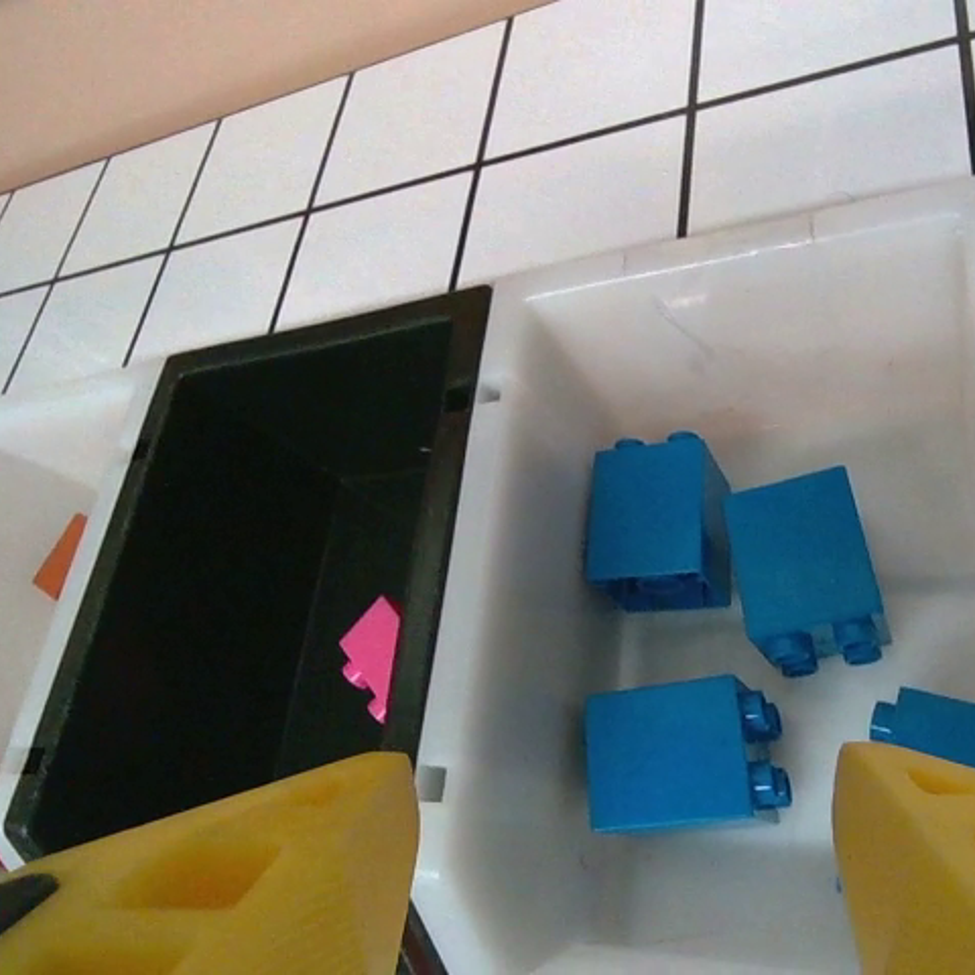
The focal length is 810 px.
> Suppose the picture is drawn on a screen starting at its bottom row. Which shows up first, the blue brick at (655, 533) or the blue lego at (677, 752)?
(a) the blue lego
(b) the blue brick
(a)
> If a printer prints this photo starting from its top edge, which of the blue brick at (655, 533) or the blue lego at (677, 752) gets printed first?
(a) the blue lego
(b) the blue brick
(b)
